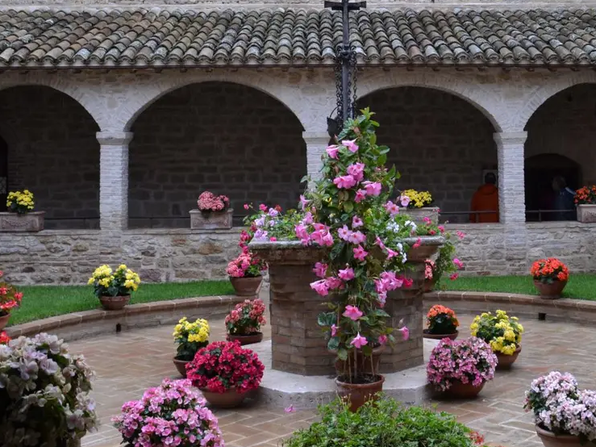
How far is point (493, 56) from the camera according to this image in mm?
12580

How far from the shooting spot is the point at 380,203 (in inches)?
245

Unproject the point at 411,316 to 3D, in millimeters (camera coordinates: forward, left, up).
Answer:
(7165, -993, -815)

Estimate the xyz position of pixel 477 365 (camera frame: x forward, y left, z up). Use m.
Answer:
(6.70, -1.47, -1.17)

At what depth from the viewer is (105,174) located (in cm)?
1424

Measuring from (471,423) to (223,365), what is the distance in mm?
2006

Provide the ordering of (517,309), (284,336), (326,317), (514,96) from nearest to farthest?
1. (326,317)
2. (284,336)
3. (517,309)
4. (514,96)

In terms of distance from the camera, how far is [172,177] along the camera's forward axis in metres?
17.0

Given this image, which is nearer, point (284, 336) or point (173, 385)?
point (173, 385)

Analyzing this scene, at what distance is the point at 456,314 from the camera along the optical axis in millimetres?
11764

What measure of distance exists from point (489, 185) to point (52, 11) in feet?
28.6

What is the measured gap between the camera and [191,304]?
38.5ft

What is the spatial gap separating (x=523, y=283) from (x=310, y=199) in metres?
7.14

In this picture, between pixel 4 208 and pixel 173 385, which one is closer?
pixel 173 385

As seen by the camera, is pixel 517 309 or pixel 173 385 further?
pixel 517 309

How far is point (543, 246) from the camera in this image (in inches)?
546

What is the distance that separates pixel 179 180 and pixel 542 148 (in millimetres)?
7411

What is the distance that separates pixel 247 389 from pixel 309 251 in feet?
3.91

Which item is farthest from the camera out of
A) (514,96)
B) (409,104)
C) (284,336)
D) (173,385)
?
(409,104)

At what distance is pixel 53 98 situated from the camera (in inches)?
663

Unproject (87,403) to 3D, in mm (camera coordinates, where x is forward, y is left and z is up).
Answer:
(3307, 805, -696)

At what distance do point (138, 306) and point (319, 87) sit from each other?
15.7 feet

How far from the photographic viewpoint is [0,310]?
9787 millimetres
